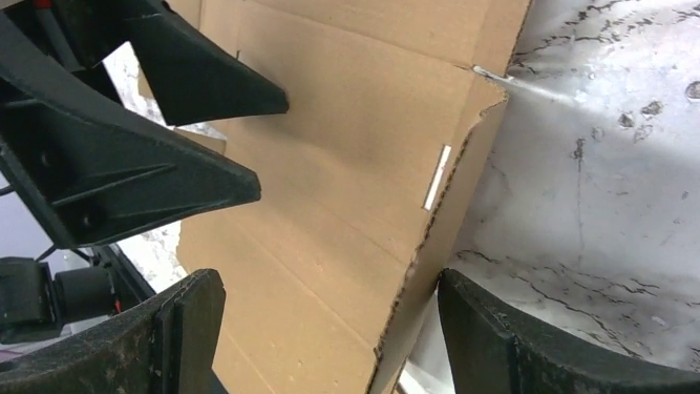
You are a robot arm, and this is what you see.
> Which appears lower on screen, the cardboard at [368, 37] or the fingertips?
the fingertips
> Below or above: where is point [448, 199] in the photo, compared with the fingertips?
above
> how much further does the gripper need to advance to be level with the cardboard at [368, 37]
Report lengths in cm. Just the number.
12.2
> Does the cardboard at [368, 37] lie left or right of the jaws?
right
